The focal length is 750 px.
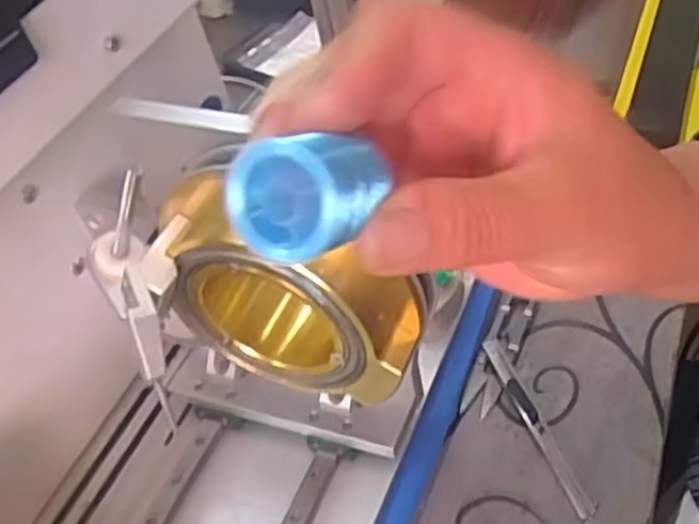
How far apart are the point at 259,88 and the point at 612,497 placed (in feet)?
1.562

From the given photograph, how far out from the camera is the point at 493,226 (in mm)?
183

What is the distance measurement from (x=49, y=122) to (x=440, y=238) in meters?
0.226

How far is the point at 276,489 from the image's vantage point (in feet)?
1.331

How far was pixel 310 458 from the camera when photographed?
1.359 ft

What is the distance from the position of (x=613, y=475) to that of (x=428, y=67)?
0.934ft

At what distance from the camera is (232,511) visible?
15.66 inches

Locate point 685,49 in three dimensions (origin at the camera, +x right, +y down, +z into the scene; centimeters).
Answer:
(30.1, -18.8, 64.7)

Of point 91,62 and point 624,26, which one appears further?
point 624,26

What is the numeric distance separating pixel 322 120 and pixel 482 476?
11.31 inches

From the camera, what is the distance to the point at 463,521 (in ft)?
1.284

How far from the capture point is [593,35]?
66.2 centimetres

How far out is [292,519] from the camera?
15.12 inches

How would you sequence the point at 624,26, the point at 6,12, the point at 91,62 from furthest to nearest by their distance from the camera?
1. the point at 624,26
2. the point at 91,62
3. the point at 6,12

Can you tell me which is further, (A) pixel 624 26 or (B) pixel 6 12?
(A) pixel 624 26

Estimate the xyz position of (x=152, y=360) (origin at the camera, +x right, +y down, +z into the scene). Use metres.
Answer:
(-0.072, 0.038, 0.291)

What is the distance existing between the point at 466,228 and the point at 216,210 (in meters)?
0.158

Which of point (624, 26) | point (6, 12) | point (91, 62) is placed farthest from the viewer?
point (624, 26)

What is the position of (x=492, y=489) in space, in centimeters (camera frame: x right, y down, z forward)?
(8.0, 12.6, 40.1)

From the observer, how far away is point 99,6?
35.5 centimetres

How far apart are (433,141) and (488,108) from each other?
20mm

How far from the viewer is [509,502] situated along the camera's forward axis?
0.395 m
